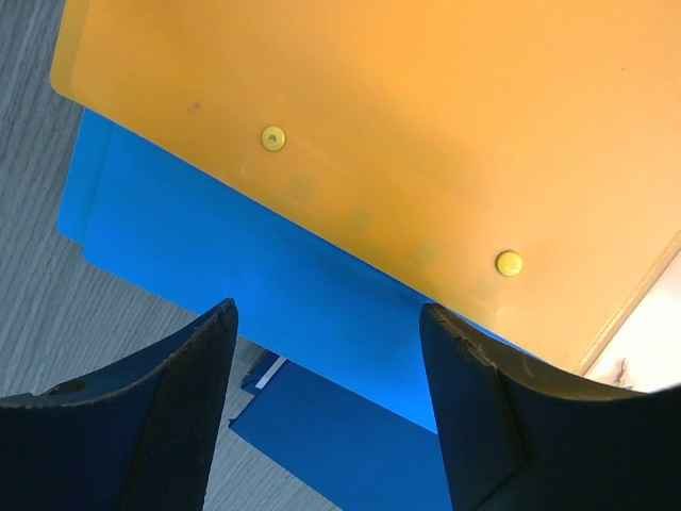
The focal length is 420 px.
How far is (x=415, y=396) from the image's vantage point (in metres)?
0.163

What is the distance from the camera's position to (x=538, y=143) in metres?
0.123

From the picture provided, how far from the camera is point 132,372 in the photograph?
85 millimetres

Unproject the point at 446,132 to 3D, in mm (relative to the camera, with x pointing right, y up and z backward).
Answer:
(32, 38, -126)

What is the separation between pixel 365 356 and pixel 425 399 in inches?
1.17

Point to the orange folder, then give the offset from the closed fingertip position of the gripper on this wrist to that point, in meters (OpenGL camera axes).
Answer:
(426, 128), offset (0.029, 0.057, 0.023)

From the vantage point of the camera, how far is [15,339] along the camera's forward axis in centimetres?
19.7

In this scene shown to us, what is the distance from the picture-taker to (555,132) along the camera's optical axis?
0.400 feet

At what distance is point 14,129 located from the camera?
6.28 inches

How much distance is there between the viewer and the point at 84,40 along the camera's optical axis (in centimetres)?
12.9

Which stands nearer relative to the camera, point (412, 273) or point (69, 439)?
point (69, 439)

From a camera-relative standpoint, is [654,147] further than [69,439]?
Yes

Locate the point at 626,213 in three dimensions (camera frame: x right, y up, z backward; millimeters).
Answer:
(87, 14, -126)

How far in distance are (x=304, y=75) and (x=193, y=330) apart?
0.081 metres

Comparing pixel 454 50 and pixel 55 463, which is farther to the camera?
pixel 454 50

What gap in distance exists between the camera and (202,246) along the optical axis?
15.5cm
